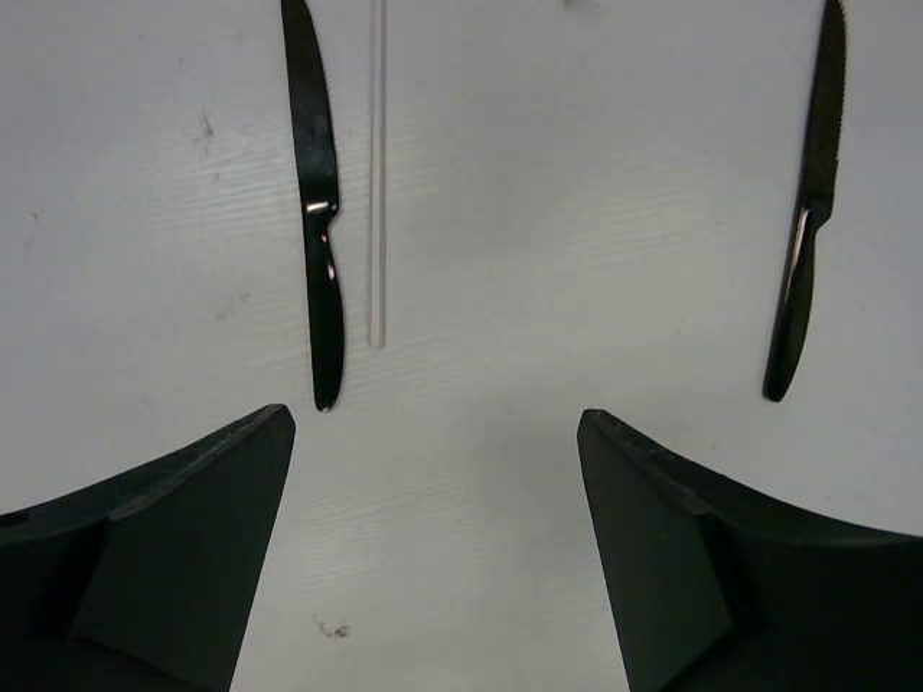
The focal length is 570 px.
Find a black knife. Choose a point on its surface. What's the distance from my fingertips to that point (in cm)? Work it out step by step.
Where the fingertips would meet: at (434, 420), depth ≈ 14.9 cm
Black knife: at (822, 136), depth ≈ 29.1 cm
Ahead = object depth - fingertip depth = 29.1 - 14.9 = 14.2 cm
Right of the fingertips ≈ 19.7 cm
Down from the fingertips ≈ -13.2 cm
Total distance = √(ahead² + right² + down²) = √(14.2² + 19.7² + (-13.2)²) = 27.6 cm
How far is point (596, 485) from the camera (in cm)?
13.6
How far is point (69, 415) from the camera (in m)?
0.286
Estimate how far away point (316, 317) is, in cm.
28.5
